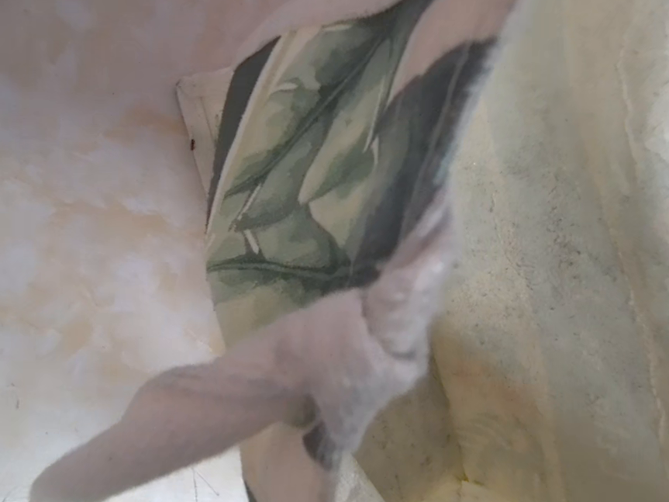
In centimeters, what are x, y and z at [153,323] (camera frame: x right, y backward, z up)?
(-9.6, -26.5, -3.6)

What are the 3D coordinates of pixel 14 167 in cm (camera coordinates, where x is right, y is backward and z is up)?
(-15.4, -23.6, 3.7)

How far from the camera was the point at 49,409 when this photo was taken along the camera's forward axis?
241 mm

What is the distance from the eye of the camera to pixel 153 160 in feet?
0.875

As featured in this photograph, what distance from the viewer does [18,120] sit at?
9.35 inches

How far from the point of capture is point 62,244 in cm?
24.5

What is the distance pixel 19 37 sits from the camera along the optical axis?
239 mm

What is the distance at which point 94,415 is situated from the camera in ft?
0.821

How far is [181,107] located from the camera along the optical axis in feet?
0.895

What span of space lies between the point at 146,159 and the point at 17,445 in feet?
0.477

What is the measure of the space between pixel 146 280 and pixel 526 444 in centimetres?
20.5

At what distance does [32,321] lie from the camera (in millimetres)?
239

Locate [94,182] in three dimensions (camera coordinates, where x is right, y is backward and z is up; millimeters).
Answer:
(-122, -253, 32)

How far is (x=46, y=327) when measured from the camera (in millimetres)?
241
